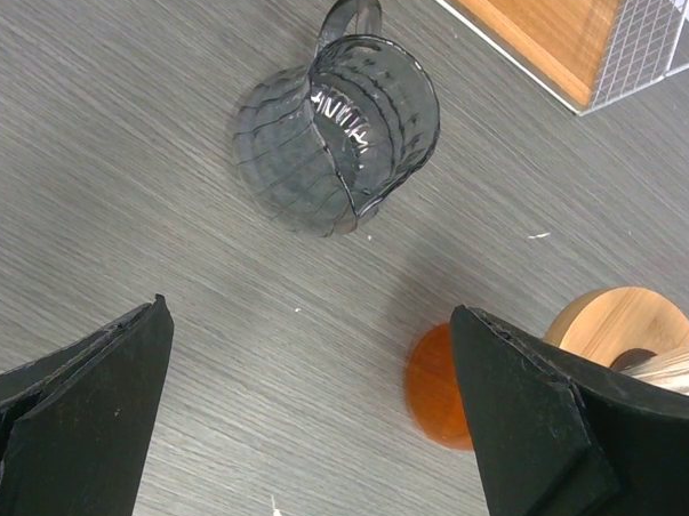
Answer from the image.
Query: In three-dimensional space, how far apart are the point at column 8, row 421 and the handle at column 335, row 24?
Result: Approximately 27.2 cm
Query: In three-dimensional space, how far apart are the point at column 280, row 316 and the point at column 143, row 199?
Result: Approximately 11.0 cm
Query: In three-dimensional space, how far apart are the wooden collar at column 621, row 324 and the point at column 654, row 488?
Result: Approximately 19.7 cm
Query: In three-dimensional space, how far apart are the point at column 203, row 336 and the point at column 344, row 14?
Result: Approximately 20.3 cm
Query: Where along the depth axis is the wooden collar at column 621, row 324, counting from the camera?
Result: Approximately 23.8 cm
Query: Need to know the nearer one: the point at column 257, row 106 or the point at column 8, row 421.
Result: The point at column 8, row 421
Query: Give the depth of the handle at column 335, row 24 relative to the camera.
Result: Approximately 28.5 cm
